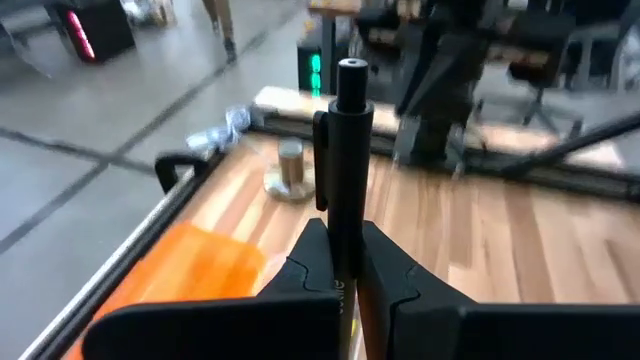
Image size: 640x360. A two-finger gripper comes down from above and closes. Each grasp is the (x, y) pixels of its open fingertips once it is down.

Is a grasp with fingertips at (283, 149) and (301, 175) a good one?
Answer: Yes

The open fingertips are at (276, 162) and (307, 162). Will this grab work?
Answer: Yes

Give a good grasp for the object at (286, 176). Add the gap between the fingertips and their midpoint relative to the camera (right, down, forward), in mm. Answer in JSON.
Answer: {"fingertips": [[273, 164], [309, 161]], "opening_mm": 59, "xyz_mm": [-50, -32, 526]}

